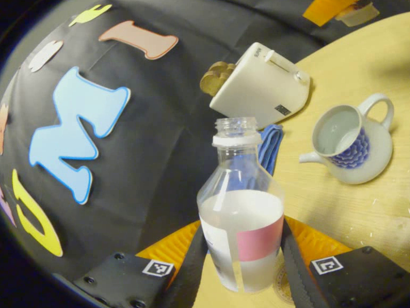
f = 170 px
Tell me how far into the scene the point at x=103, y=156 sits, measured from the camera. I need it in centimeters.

41.3 cm, roughly.

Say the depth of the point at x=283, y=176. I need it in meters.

The point at x=283, y=176 sits about 0.296 m away.

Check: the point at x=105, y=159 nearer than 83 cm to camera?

Yes.

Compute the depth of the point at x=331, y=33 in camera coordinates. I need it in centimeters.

Somewhere near 32.0 cm.

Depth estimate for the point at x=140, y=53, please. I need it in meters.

0.425 m, roughly.

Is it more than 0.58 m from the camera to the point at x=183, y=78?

No.

